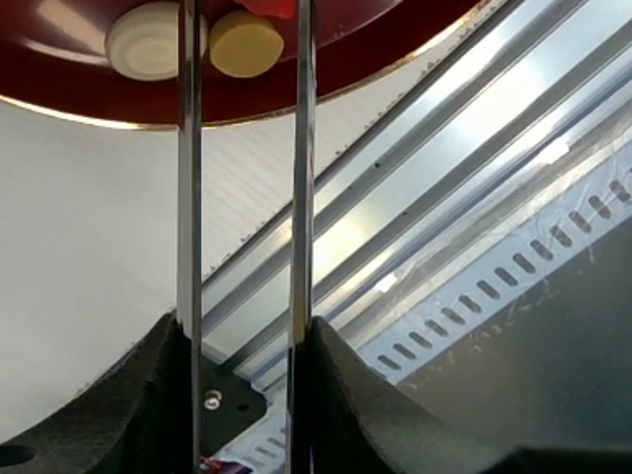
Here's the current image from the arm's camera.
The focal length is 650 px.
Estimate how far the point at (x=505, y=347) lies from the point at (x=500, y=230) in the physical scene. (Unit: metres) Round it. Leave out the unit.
0.08
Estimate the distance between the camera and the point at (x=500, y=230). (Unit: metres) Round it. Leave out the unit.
0.32
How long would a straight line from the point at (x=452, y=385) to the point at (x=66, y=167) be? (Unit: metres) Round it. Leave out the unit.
0.25
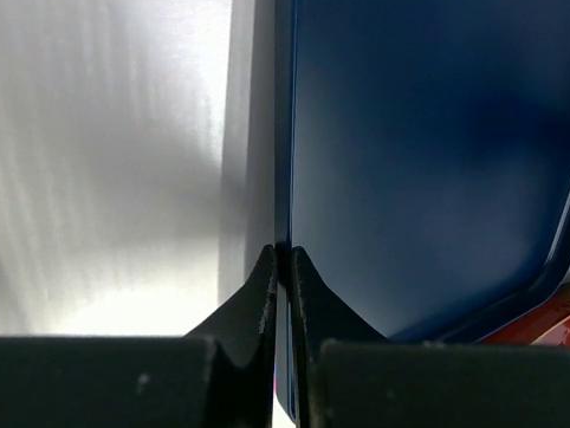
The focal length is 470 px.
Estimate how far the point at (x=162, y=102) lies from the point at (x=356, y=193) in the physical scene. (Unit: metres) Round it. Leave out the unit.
0.08
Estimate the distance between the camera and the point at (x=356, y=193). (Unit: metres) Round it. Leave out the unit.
0.17
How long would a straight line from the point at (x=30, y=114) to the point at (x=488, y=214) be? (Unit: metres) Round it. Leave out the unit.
0.20
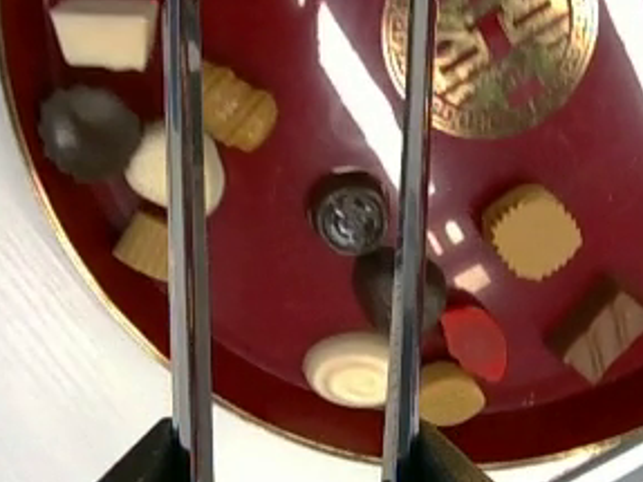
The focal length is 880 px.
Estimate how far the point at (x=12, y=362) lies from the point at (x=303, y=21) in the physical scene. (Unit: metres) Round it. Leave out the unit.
0.16
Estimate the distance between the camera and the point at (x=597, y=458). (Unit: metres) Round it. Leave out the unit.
0.35
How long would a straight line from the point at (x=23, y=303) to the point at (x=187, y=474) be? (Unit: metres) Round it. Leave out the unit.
0.20
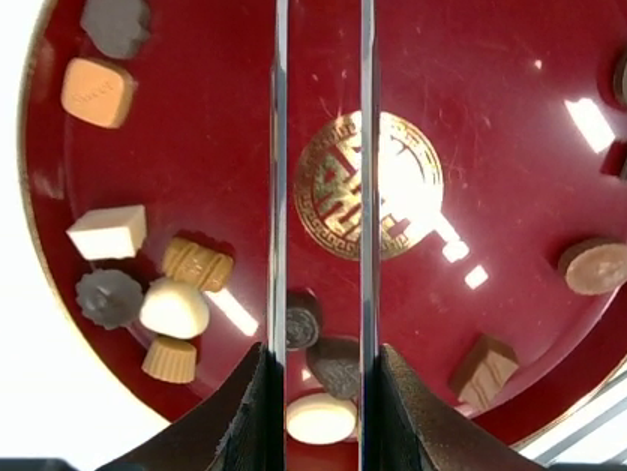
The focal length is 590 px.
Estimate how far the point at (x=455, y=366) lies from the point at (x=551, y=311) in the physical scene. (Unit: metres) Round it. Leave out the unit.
0.06
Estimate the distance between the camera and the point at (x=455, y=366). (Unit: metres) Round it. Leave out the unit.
0.30
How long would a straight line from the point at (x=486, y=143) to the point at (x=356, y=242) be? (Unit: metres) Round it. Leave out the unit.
0.08
